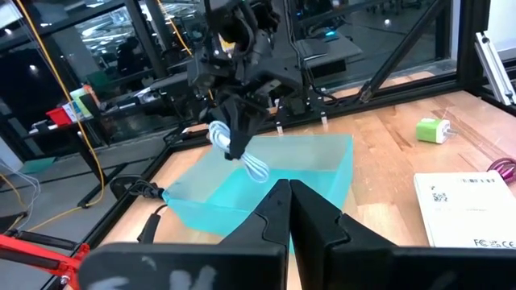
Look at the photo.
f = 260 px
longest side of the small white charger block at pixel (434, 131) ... 7.1 centimeters.
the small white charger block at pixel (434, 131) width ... 3.8 centimeters.
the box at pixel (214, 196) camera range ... 47.3 centimeters.
